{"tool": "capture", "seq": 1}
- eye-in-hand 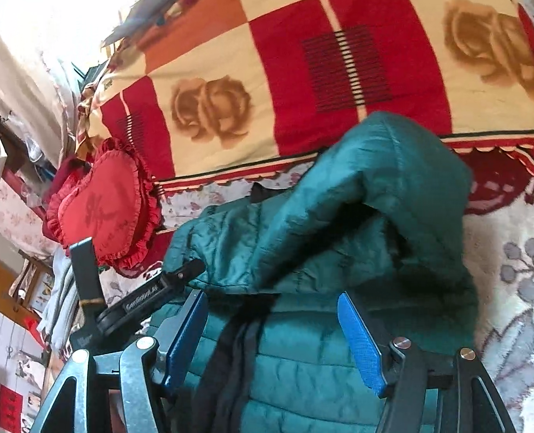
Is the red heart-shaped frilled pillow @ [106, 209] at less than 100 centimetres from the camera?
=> yes
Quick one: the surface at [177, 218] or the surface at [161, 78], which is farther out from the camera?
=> the surface at [177, 218]
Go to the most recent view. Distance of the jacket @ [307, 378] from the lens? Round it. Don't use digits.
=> seventeen centimetres
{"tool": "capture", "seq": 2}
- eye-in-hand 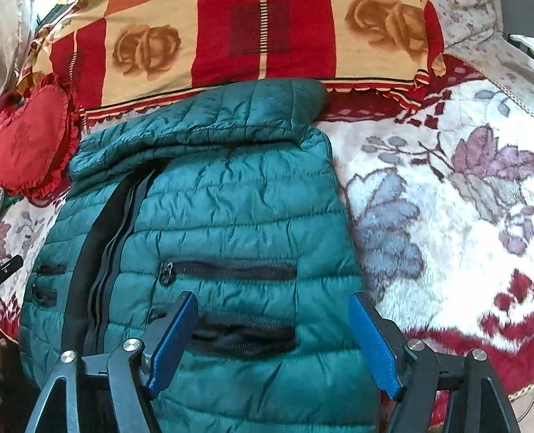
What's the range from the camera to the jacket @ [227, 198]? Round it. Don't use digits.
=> twenty-one centimetres
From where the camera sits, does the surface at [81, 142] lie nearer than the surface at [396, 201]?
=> no
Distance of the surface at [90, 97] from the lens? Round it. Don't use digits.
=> forty-four centimetres
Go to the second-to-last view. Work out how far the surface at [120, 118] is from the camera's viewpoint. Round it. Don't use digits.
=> fifty-four centimetres
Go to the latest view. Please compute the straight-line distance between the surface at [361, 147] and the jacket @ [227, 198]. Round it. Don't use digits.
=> eighteen centimetres
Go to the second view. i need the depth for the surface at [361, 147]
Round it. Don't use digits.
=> twenty-seven centimetres
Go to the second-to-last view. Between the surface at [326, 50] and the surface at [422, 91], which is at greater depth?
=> the surface at [326, 50]
